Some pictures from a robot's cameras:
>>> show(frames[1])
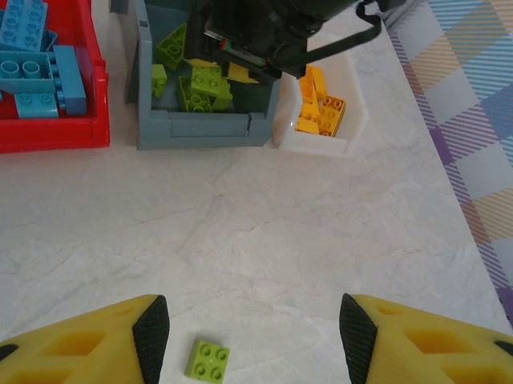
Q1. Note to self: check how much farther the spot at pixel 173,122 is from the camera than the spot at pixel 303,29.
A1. 9.0 centimeters

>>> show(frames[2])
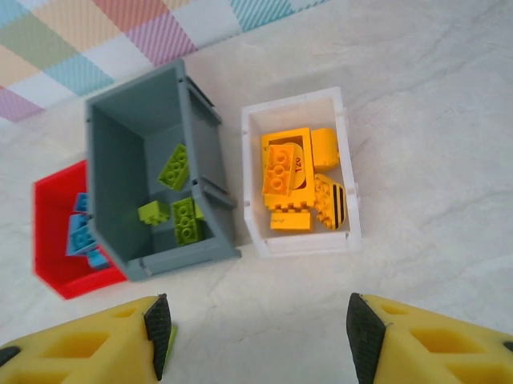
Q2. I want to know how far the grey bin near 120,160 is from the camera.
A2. 45.0 centimeters

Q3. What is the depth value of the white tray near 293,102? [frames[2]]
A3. 36.9 centimeters

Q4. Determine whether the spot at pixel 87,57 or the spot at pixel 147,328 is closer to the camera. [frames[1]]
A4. The spot at pixel 147,328

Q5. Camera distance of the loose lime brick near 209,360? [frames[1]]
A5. 28.7 centimeters

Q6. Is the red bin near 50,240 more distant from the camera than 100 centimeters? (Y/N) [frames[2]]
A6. N

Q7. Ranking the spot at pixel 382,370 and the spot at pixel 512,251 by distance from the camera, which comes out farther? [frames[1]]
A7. The spot at pixel 512,251

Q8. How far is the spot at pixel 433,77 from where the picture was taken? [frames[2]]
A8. 40.0 centimeters

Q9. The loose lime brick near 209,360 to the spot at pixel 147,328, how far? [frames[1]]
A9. 24.2 centimeters

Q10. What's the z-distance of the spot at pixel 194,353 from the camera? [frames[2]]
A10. 40.7 centimeters

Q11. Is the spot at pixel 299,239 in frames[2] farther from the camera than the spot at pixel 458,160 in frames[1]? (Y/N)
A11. N

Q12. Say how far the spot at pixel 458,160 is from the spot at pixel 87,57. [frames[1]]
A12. 69.6 centimeters

